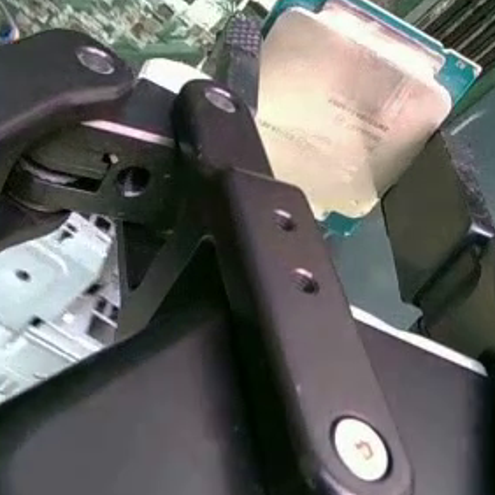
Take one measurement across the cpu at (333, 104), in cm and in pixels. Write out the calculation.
Real size ≈ 4.1 cm
Endpoints: (258, 59), (416, 154)
Size in the image = √((416 − 258)² + (154 − 59)²) = 184 px
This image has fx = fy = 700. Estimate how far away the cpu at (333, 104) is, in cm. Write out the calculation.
Distance from the camera = focal length × real size / size in the image = 700 × 4.1 / 184 = 15.6 cm
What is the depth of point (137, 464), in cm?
5.9
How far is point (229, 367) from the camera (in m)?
0.073
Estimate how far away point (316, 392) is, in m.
0.065
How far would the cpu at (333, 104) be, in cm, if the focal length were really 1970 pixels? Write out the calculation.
Distance from the camera = focal length × real size / size in the image = 1970 × 4.1 / 184 = 43.9 cm
